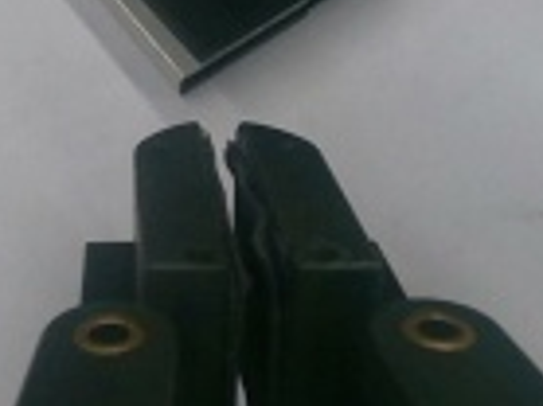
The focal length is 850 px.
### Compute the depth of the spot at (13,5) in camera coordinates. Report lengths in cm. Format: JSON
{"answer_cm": 14.8}

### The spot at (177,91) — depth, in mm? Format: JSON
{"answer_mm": 145}

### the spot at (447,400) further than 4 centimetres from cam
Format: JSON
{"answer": true}

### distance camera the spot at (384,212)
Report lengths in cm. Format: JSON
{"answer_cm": 14.0}

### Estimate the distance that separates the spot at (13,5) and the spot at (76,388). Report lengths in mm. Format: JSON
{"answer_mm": 105}

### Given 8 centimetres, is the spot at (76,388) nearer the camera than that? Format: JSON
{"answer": true}

